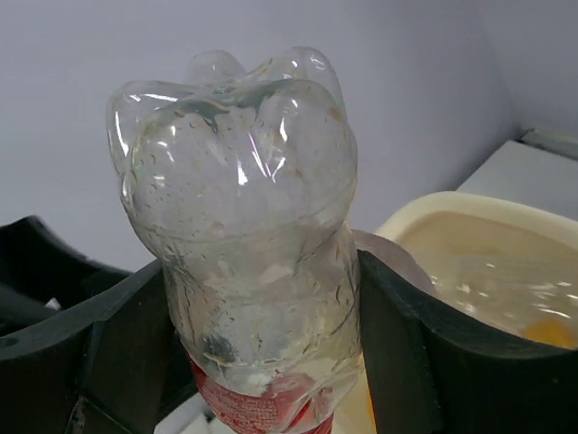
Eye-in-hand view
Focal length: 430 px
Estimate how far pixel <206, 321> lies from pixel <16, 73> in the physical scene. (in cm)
42.5
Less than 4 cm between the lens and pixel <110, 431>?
No
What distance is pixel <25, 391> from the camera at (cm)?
5.9
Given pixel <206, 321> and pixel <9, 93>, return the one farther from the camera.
pixel <9, 93>
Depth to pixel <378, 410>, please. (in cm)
11.7
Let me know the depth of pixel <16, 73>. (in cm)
41.8
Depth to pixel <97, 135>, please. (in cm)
47.1
